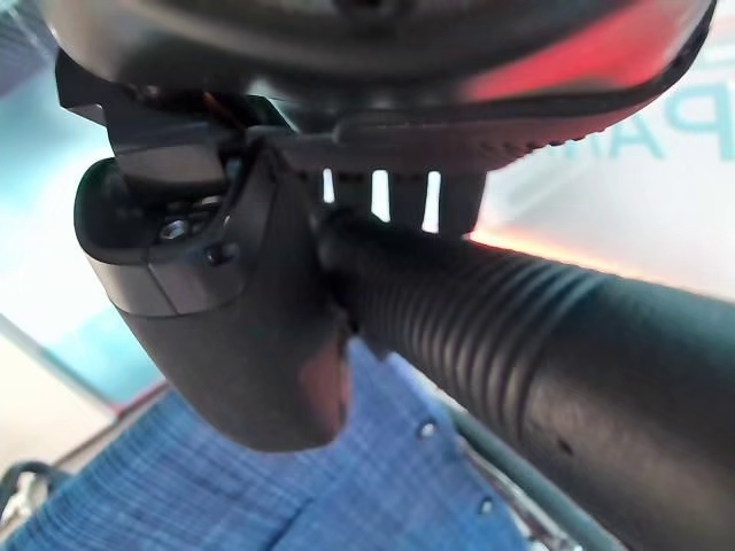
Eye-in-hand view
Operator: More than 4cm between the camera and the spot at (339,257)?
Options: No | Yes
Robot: Yes
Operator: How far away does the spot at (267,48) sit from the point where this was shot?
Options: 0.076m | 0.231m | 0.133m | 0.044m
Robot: 0.044m
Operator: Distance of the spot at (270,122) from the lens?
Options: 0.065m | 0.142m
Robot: 0.065m
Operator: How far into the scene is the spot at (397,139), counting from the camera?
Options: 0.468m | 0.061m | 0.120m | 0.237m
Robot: 0.061m
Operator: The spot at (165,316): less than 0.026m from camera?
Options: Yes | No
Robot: No
